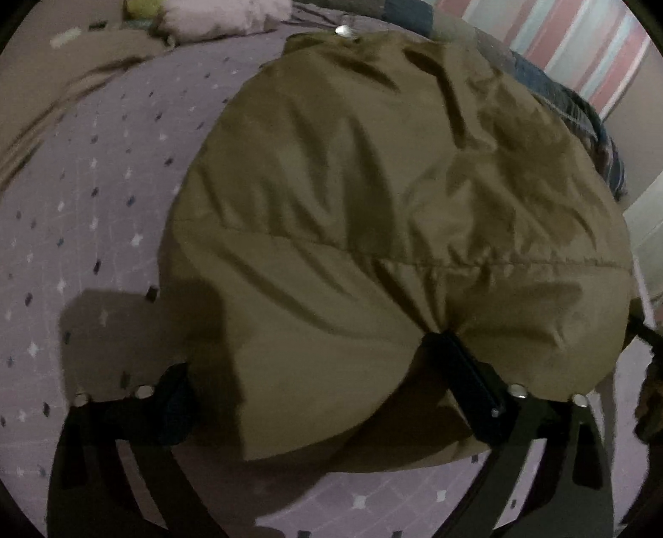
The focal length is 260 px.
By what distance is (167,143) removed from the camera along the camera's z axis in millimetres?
163

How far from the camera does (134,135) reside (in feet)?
0.533

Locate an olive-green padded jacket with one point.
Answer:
[393,186]

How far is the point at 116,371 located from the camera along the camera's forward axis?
87 mm

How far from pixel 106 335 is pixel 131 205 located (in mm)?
86

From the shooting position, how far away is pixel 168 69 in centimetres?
22.5

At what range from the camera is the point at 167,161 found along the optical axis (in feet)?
0.507

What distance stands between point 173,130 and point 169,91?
0.315 feet

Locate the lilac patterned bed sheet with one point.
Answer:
(96,186)

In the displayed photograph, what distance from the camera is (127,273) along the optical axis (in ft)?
0.365

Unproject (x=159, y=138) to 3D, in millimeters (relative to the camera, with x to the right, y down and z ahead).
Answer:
(-144, -109, 164)

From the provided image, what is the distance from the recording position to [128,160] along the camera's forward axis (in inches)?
5.83

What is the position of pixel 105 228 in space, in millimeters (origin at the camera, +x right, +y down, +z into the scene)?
(-142, -25, 119)

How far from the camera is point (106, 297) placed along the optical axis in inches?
4.01

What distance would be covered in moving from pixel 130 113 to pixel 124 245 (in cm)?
18.4

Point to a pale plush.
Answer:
[227,16]
